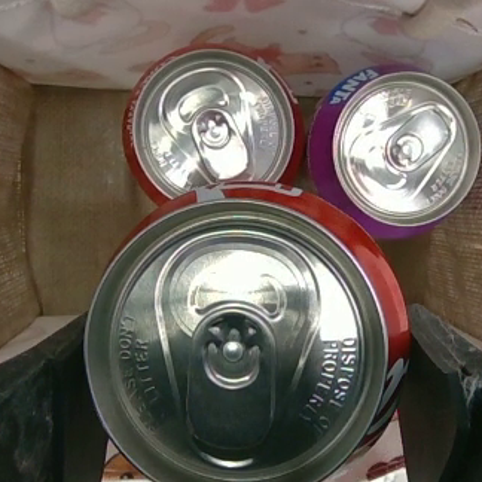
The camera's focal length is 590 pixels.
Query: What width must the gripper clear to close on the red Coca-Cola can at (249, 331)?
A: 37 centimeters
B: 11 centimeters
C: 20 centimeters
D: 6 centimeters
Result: D
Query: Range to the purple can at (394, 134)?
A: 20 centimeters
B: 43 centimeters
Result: A
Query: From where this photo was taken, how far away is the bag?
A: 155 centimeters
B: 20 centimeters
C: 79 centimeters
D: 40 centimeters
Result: B
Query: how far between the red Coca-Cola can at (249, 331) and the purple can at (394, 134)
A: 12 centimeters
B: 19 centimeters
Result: A
